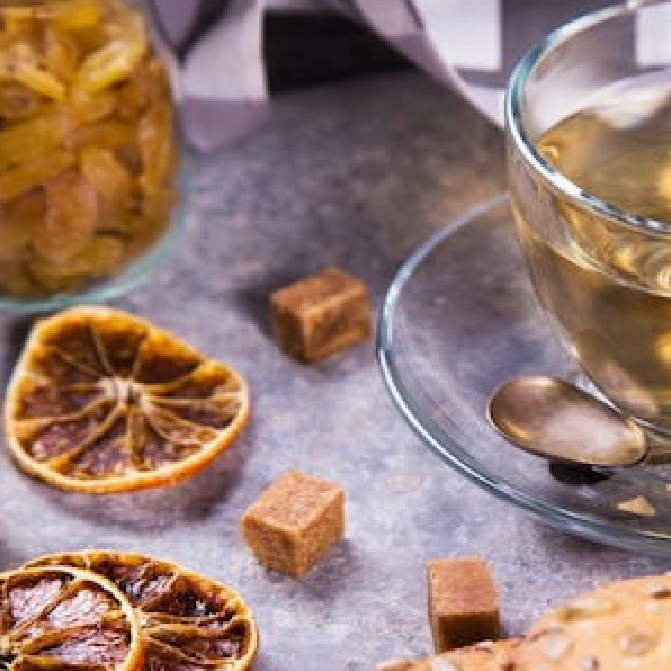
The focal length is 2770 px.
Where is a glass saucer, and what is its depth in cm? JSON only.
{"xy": [663, 507], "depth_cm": 50.7}
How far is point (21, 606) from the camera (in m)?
0.486
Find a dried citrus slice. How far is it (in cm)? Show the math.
Pixel: (118, 404)
Edge pixels: (7, 395), (246, 413)
Size in pixels = sqrt((246 - 7)^2 + (413 - 395)^2) = 240 px
Real size: about 4.7 cm
Depth = focal length * real size / size in pixels = 2770 * 4.7 / 240 = 54.2 cm
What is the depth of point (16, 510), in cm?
52.8
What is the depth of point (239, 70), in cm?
62.9
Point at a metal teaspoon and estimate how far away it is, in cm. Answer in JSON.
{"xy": [624, 444], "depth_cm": 51.6}
